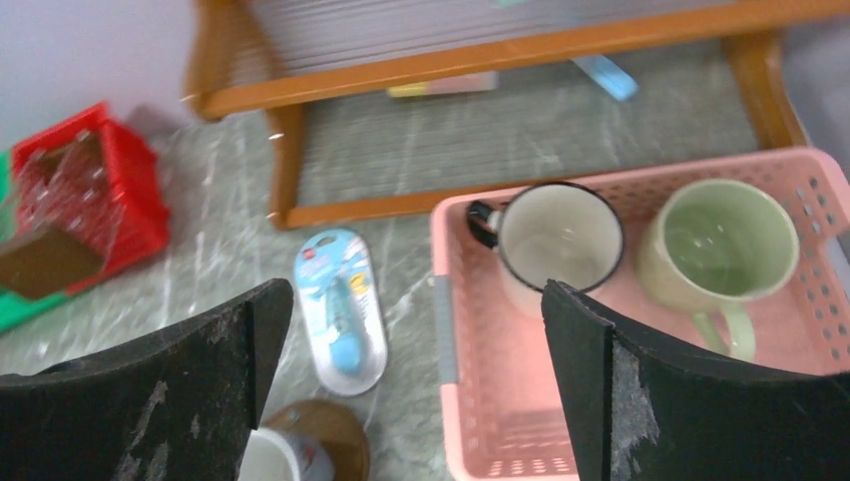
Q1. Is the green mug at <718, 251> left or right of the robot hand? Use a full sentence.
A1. The lateral correction needed for the green mug at <718, 251> is to the right.

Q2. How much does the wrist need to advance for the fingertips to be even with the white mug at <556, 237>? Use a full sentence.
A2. Counting only the direction the gripper points, the white mug at <556, 237> is ahead of the jaw tips by 14.1 cm.

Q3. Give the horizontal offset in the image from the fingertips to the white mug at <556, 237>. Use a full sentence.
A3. Measured left/right from the fingertips, the white mug at <556, 237> sits 10.4 cm to the right.

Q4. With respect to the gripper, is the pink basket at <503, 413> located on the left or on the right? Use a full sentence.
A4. The lateral correction needed for the pink basket is to the right.

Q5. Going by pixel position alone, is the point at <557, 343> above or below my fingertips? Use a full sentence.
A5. In the photo, the point at <557, 343> is below the fingertips.

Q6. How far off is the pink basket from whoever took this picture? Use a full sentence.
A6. The z-distance from the camera to the pink basket is 36.1 cm.

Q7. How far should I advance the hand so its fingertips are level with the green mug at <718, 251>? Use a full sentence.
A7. The forward offset of the green mug at <718, 251> from the gripper's fingertips along the gripper's axis is 14.7 cm.

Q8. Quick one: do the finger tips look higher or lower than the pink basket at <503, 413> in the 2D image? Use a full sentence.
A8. In the 2D image, the finger tips appear higher than the pink basket at <503, 413>.

